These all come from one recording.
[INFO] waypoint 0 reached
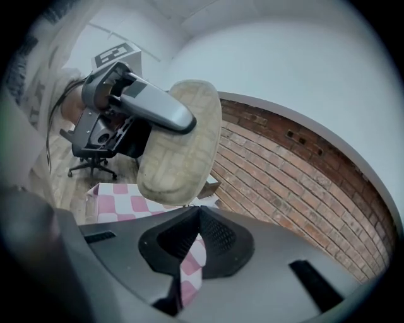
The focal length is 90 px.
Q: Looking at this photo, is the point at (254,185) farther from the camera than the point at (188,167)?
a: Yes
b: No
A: a
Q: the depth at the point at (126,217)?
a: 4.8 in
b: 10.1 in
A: b
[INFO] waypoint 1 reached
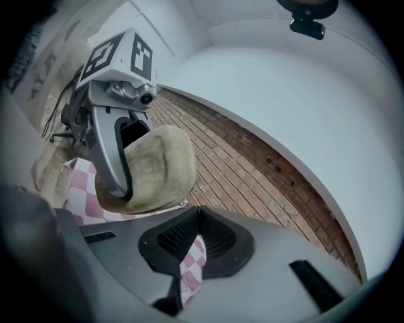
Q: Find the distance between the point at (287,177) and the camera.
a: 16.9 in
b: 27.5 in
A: a
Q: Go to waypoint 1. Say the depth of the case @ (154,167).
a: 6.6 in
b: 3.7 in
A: b
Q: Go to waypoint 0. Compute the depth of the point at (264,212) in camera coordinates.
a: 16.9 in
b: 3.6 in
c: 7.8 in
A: a
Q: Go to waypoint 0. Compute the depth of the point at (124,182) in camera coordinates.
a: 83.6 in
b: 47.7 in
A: b
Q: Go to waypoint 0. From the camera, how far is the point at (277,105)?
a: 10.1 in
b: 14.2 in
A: b
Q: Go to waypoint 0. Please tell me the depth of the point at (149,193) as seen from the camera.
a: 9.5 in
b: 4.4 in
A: b
